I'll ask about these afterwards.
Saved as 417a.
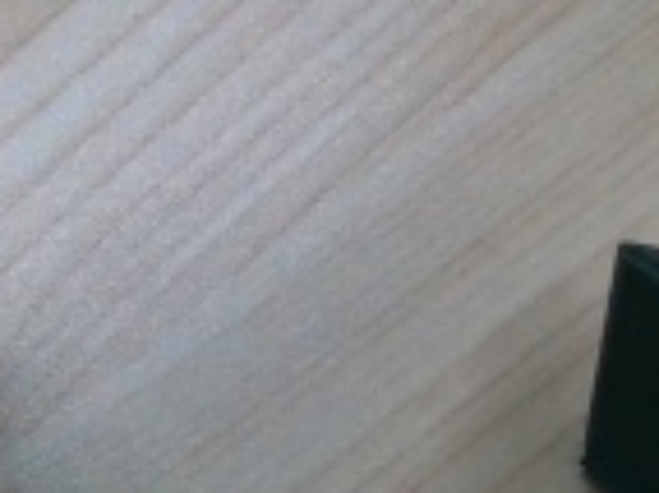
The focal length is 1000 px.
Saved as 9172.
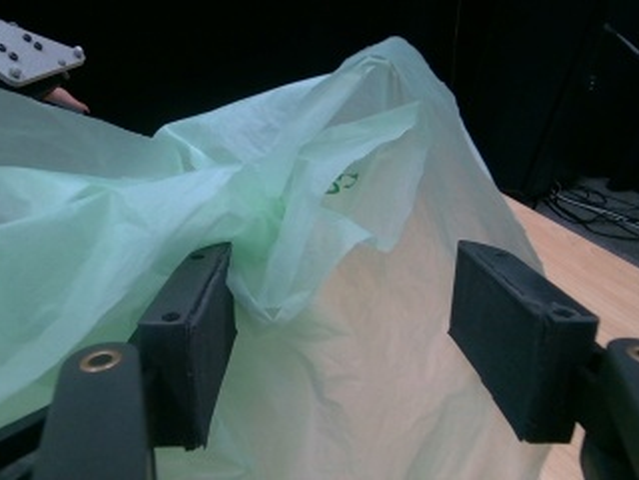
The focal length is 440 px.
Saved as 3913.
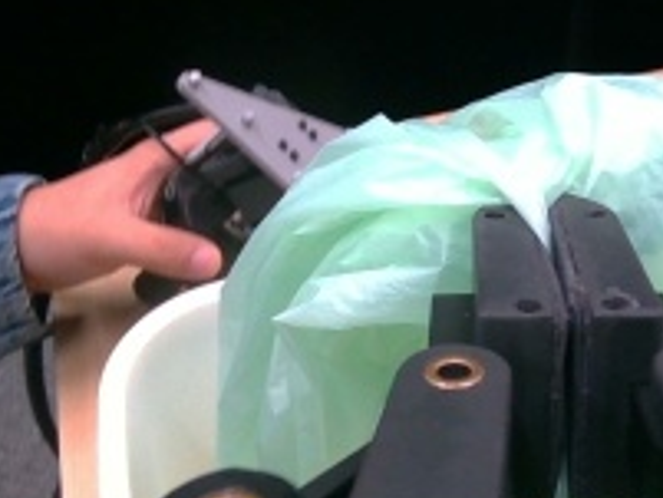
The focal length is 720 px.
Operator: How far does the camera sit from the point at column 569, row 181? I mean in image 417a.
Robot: 4.9 inches.
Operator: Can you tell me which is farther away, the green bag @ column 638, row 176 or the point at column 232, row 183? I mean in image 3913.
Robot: The point at column 232, row 183.
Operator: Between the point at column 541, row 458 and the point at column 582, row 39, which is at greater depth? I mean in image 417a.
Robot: The point at column 582, row 39.
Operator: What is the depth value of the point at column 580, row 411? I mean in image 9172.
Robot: 2.8 inches.
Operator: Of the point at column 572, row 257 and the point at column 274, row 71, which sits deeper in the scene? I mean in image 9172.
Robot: The point at column 274, row 71.
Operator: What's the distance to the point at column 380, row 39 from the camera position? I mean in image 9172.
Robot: 59.5 inches.
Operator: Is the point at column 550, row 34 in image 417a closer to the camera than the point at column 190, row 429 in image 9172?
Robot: No.
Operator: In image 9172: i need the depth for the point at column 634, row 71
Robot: 62.0 inches.
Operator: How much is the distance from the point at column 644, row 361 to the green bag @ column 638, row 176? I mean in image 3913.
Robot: 2.2 inches.
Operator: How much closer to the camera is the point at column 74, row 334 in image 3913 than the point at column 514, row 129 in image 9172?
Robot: 43.6 inches.
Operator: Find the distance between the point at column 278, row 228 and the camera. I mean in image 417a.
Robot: 4.6 inches.
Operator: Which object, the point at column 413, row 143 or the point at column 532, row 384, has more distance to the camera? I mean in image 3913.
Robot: The point at column 413, row 143.
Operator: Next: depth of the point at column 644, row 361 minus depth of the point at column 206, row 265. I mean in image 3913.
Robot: -11.5 inches.
